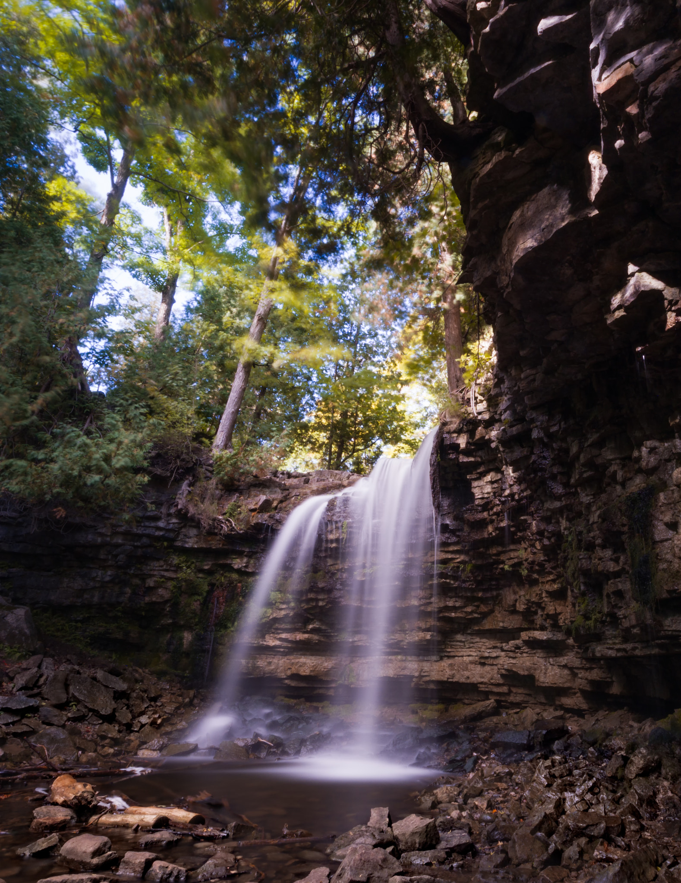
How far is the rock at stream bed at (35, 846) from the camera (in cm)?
440.6
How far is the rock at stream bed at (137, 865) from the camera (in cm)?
418.0
